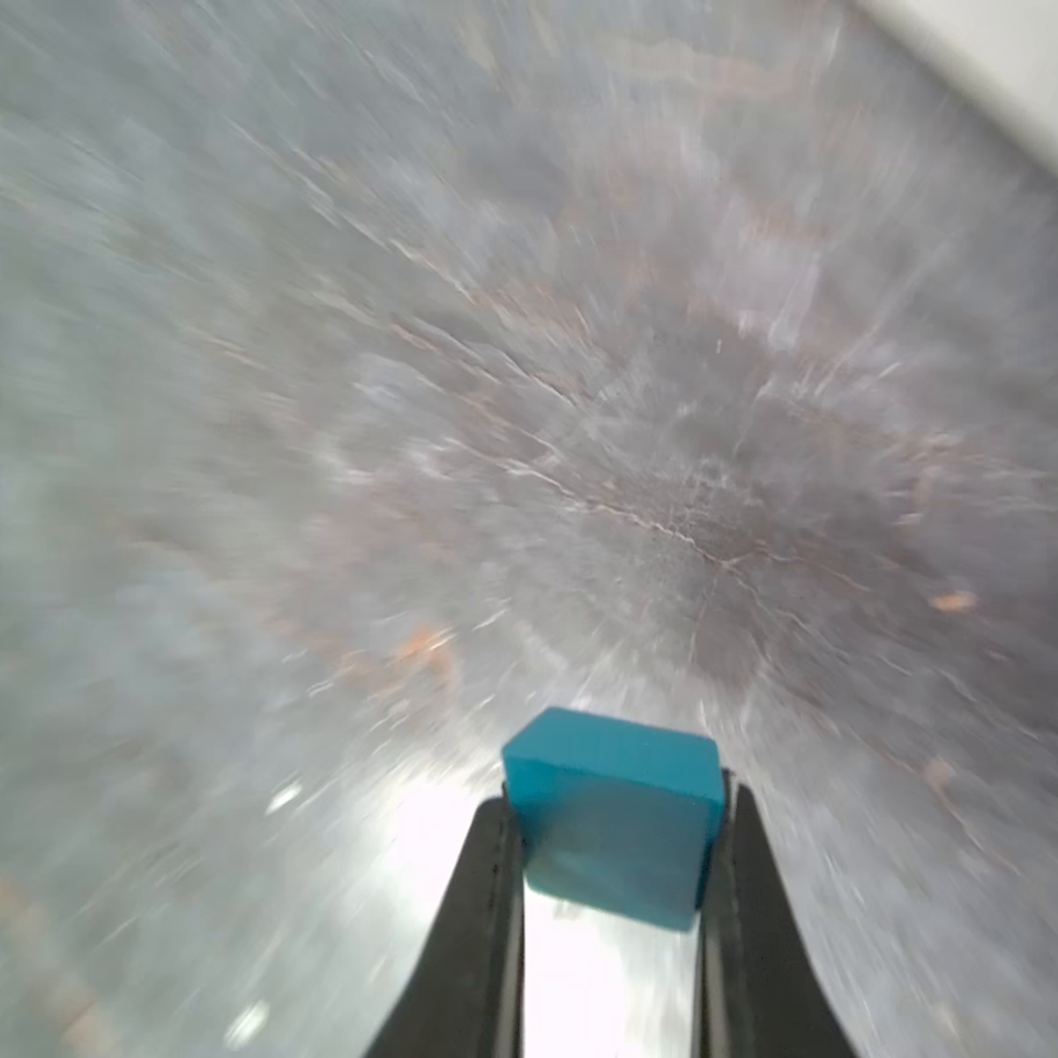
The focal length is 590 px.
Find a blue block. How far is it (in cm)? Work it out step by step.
Pixel: (616, 824)
Edges: (578, 904), (631, 722)
Size in pixels = √((631 − 578)² + (904 − 722)²) = 190 px
True size ≈ 2.5 cm
Depth = focal length × true size / size in pixels = 590 × 2.5 / 190 = 7.8 cm
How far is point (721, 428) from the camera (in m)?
0.17
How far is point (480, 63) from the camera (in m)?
0.18
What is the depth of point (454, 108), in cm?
18.5
